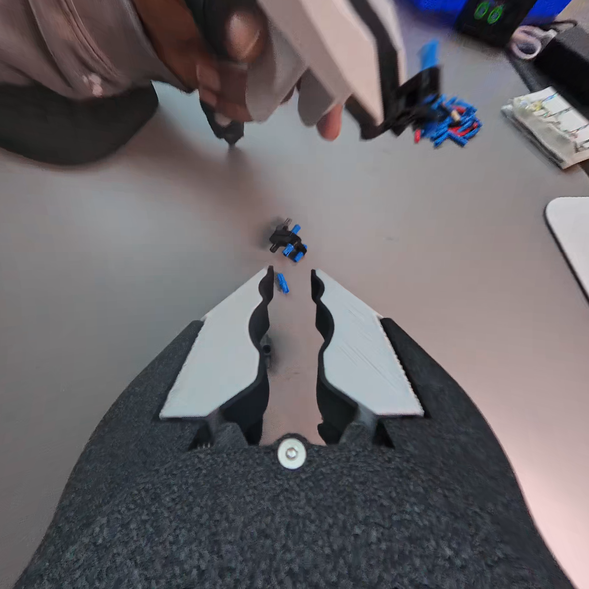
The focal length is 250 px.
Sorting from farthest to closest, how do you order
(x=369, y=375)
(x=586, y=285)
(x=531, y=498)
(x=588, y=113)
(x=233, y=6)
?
(x=588, y=113) → (x=586, y=285) → (x=531, y=498) → (x=233, y=6) → (x=369, y=375)

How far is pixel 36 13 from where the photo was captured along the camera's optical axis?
0.153m

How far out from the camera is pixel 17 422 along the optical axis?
13.9 cm

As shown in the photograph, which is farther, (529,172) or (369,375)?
(529,172)

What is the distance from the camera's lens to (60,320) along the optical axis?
6.31 inches

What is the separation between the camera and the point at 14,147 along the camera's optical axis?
0.629ft

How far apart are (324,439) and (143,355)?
127 millimetres

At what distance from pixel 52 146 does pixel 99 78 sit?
2.45 inches

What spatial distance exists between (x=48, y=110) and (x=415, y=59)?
0.397m

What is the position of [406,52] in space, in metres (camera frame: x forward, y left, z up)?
(0.316, -0.143, 0.309)

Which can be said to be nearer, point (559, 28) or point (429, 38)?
point (429, 38)

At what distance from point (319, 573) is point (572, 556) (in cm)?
22.6

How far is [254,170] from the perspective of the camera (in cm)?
22.2

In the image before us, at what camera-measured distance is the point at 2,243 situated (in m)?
0.172

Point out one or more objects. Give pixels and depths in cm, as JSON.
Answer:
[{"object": "loose blue pin", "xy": [282, 283], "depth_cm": 18.4}, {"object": "booklet", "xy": [548, 127], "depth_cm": 27.2}]

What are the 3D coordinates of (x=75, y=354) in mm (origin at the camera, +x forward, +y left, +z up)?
(155, 137, -38)

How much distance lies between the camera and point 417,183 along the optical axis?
0.241 m

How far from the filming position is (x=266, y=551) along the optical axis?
40 mm
